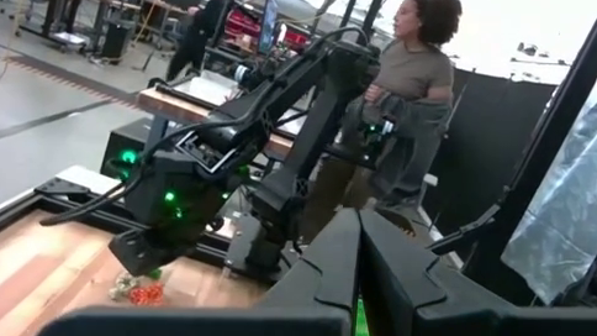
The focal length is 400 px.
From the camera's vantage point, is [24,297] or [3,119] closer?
[24,297]

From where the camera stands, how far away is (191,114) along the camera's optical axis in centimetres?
163.3

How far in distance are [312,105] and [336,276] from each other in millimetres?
577

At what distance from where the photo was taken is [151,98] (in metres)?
1.615

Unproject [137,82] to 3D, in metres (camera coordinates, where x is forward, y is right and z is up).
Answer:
(5.103, -2.001, 1.074)

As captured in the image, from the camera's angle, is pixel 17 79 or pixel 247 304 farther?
pixel 17 79

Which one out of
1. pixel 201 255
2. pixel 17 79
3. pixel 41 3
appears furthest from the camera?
pixel 41 3

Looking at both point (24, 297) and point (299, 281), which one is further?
point (24, 297)

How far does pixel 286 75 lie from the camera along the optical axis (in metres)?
0.540

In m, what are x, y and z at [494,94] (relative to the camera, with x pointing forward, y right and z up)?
(3.726, 1.899, 0.712)

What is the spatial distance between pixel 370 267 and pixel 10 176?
2.741m

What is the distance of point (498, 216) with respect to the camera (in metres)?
0.653

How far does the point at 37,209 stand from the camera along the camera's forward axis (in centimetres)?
64.0

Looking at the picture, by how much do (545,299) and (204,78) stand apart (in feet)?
7.652

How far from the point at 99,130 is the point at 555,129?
3.428 m

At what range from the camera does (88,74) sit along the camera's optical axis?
454.7cm

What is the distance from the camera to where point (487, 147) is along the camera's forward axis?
3558 mm

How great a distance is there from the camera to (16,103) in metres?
3.242

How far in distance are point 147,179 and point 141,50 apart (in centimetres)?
567.5

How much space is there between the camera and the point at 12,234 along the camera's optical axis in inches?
22.59

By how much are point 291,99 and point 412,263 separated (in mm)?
481

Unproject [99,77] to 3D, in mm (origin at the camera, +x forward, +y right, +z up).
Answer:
(4676, -2263, 1037)

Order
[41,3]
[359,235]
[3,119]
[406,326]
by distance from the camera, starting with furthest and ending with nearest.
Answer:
[41,3] > [3,119] > [359,235] > [406,326]
